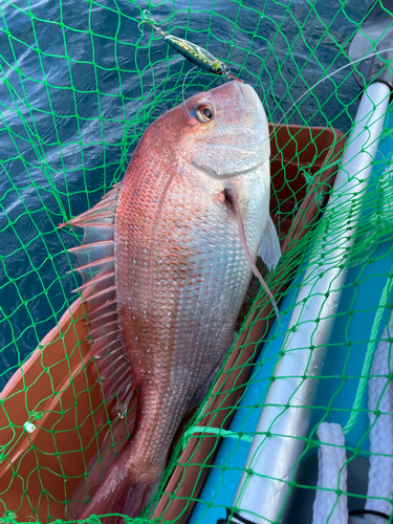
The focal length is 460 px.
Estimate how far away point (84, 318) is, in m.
0.440
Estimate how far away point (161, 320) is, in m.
0.415
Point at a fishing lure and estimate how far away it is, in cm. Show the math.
Position in the image: (191, 50)
Edge pixels: (143, 20), (242, 81)
Span in the image = sqrt((242 - 143)**2 + (81 - 20)**2) = 116 px
Actual span ~ 13.0 cm
Distance from the camera = focal length * actual span / span in the image = 460 * 13.0 / 116 = 51.6 cm
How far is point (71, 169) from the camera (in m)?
0.679
